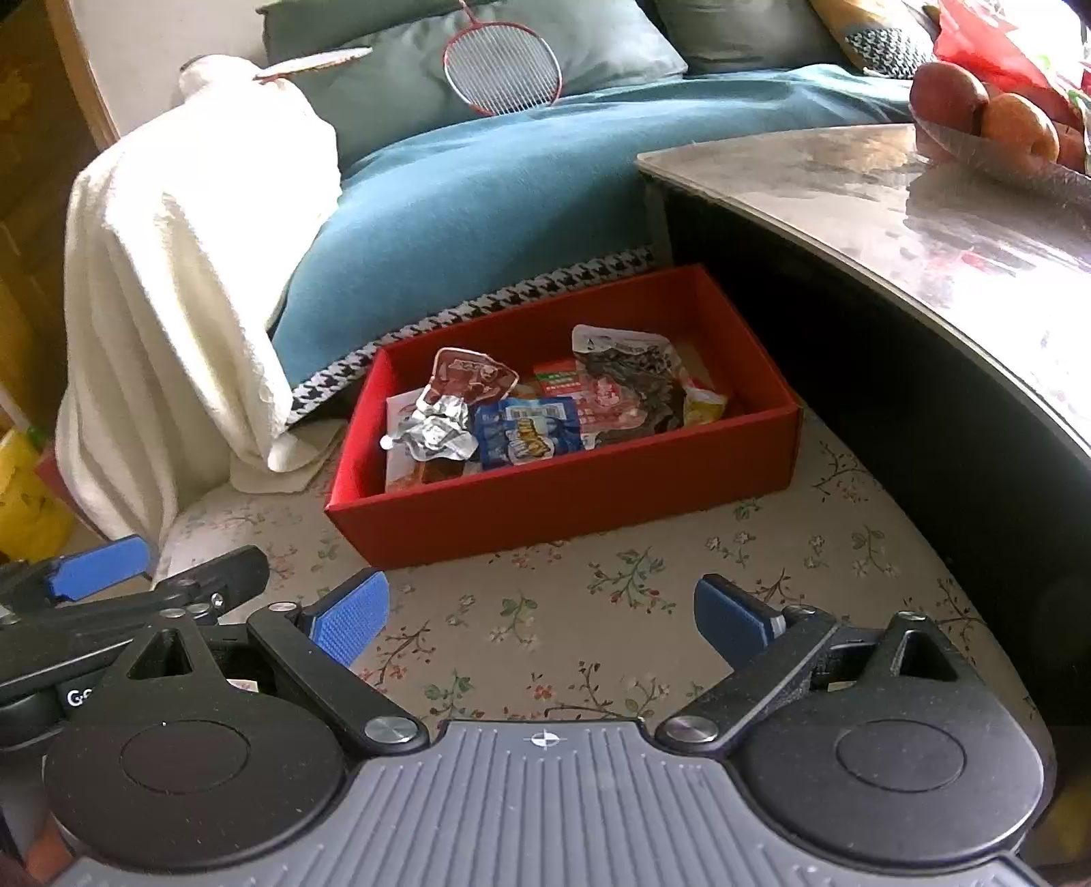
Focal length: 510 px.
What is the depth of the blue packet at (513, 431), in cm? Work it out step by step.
Physical span ≈ 6.8 cm
Opposite edges: (476, 437), (578, 421)
Span in the image = √((578 − 476)² + (437 − 421)²) = 103 px
Depth = focal length × physical span / span in the image = 510 × 6.8 / 103 = 33.7 cm
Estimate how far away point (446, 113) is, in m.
0.706
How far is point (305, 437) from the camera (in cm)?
44.4
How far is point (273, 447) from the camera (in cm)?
39.9
